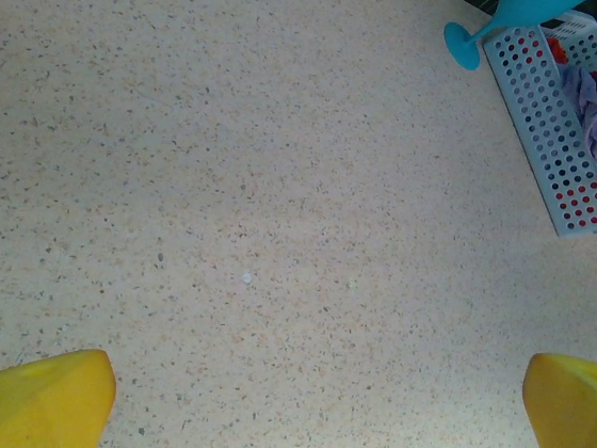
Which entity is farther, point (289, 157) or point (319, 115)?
point (319, 115)

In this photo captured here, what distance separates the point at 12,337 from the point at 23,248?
49mm

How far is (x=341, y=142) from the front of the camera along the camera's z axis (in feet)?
1.302

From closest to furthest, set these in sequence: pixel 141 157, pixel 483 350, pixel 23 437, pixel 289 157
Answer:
pixel 23 437 → pixel 141 157 → pixel 289 157 → pixel 483 350

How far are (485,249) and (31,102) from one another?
0.454 metres

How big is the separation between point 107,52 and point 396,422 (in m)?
0.364

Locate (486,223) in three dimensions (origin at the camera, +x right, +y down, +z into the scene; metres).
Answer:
(0.227, -0.001, 0.492)

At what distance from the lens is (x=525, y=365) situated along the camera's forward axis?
456 millimetres

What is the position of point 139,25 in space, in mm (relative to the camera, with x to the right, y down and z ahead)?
(-121, -151, 316)

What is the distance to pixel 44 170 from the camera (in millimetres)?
256

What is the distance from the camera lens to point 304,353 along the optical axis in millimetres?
316

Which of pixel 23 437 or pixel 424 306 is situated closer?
pixel 23 437

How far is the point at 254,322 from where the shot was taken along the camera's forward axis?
30.1 centimetres

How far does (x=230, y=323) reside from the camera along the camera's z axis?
11.48 inches

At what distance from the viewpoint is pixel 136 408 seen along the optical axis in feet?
0.812

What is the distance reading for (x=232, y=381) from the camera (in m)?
0.282

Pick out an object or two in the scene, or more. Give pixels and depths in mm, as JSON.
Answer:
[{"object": "bare table", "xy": [237, 180], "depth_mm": 325}]

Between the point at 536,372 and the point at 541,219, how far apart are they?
0.561 metres
